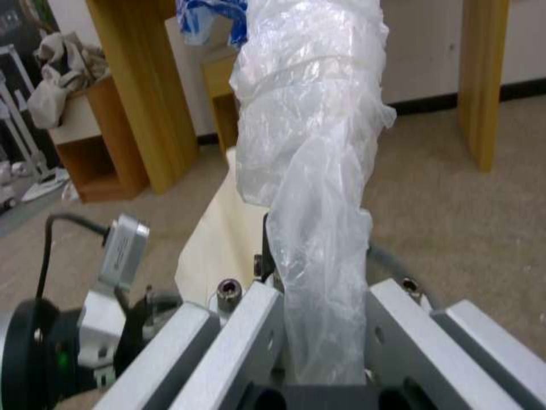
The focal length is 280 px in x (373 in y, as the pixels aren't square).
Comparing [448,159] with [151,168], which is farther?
[151,168]

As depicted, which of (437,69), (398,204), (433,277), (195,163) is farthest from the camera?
(195,163)

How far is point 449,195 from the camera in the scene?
81.4 centimetres

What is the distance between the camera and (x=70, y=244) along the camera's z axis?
1258mm

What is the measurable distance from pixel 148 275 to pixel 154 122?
0.683m

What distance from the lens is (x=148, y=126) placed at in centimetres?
130.4

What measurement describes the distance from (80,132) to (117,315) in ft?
4.769

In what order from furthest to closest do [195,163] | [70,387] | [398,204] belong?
[195,163]
[398,204]
[70,387]

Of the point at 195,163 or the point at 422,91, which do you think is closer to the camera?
the point at 422,91

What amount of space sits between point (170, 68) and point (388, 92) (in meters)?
1.123

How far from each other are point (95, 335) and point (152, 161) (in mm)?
1285

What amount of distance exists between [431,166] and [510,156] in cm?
22.2

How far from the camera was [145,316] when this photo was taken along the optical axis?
21.2cm

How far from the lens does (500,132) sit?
3.241ft

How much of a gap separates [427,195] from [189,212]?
2.892 feet

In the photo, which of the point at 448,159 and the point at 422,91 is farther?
the point at 422,91

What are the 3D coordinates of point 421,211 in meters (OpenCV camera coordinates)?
(0.428, 0.012, 0.797)

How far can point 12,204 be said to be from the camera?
2.049 metres

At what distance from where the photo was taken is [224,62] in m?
1.252

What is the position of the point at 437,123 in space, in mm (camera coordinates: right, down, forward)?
(694, -261, 1169)

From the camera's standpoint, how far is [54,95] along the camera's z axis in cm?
124.9

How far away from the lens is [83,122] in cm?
132.3

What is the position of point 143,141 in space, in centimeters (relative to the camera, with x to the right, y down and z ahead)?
(-62.5, -23.2, 133.1)
